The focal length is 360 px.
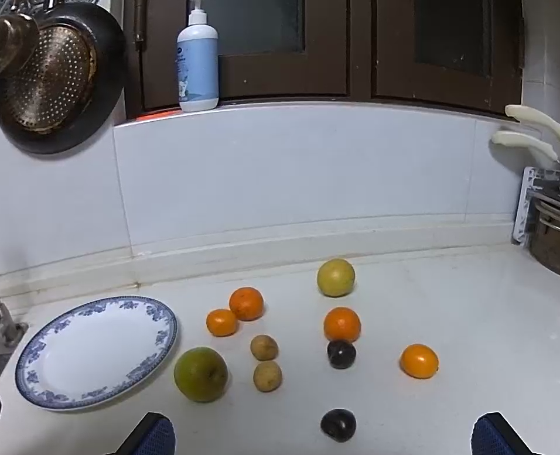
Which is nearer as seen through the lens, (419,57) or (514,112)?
(514,112)

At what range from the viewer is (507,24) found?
22.30 inches

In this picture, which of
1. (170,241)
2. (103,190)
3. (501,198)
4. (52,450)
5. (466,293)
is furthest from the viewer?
(501,198)

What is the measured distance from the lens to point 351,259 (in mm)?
575

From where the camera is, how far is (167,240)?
1.777 feet

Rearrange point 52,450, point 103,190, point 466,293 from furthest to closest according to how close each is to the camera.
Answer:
1. point 103,190
2. point 466,293
3. point 52,450

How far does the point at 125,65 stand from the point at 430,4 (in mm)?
528

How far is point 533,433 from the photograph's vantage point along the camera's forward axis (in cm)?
21.8

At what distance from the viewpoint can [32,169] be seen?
1.515 ft

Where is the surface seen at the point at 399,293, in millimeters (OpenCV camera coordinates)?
(164, 87, 470)

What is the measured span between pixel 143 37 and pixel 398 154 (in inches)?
17.93

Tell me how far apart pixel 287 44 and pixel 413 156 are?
0.281 metres

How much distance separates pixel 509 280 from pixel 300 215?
35.5cm

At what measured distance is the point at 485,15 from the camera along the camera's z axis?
1.854 ft

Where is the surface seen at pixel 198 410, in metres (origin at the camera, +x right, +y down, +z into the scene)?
(-0.078, 0.159, 0.288)

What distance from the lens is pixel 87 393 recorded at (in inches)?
11.91

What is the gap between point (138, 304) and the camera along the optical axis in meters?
0.459

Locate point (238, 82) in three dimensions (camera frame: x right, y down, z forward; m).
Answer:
(-0.070, -0.236, 0.551)

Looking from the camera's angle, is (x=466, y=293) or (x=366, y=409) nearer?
(x=366, y=409)

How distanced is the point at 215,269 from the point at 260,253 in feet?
0.244

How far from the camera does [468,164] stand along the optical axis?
588 mm

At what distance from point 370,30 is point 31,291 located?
71.1 cm

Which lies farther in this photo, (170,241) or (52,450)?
(170,241)
